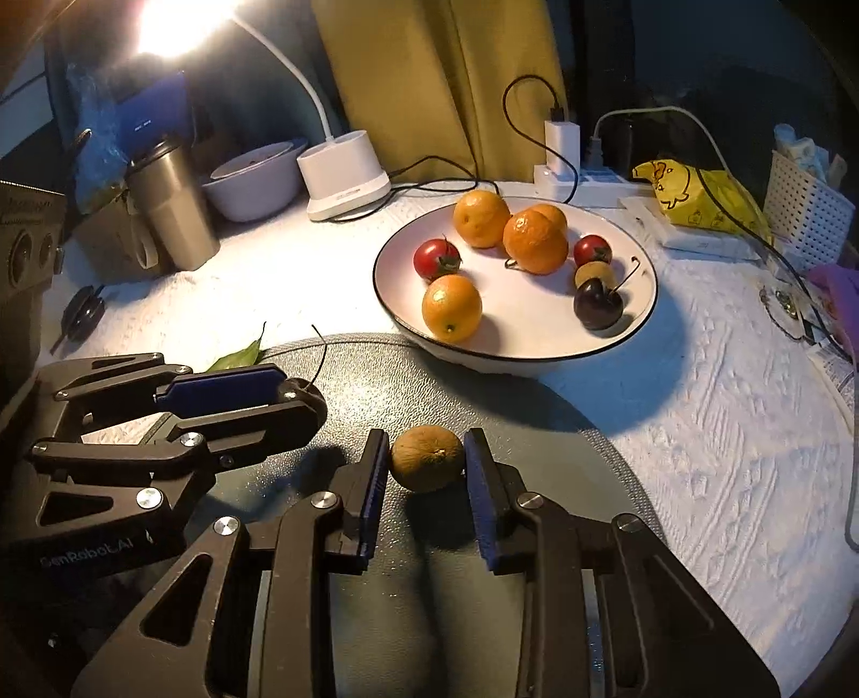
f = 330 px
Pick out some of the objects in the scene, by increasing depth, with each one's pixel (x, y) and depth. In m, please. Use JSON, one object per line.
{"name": "gray placemat", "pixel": [427, 617], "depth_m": 0.093}
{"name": "dark cherry", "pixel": [597, 307], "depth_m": 0.158}
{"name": "orange citrus fruit", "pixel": [452, 307], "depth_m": 0.163}
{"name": "orange citrus fruit", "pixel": [601, 270], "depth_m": 0.171}
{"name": "white plate", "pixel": [529, 324], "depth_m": 0.182}
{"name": "orange citrus fruit", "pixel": [531, 239], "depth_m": 0.185}
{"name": "red cherry tomato", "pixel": [590, 248], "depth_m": 0.188}
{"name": "red cherry tomato", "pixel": [435, 259], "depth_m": 0.199}
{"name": "orange citrus fruit", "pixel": [555, 215], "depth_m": 0.210}
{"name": "orange citrus fruit", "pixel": [480, 217], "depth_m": 0.216}
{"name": "white power strip", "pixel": [603, 188], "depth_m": 0.271}
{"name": "white plate", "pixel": [247, 160], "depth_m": 0.378}

